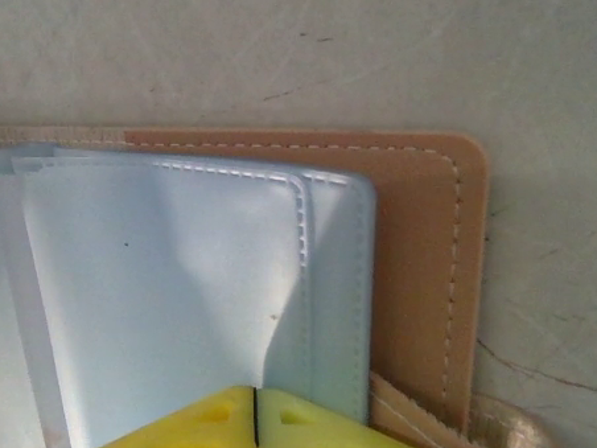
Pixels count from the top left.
Pixel [502, 29] is how far from the camera? Answer: 6.7 centimetres.
Tell me the distance between the camera and pixel [66, 48]. Answer: 9.2 centimetres.
distance pixel [66, 48] and pixel [400, 247] Answer: 7.0 centimetres.
depth from camera for pixel [506, 373] Answer: 8.1 centimetres.
From this vantage point, how far off is pixel [255, 149]? Answer: 8.1 centimetres.
From the camera, how far is pixel [400, 247]? Answer: 7.8 centimetres.
how far is pixel [506, 373] from pixel [502, 29] in real life Answer: 4.9 centimetres.
Less than 17 centimetres from the camera: is that where pixel [262, 93] is? Answer: Yes.
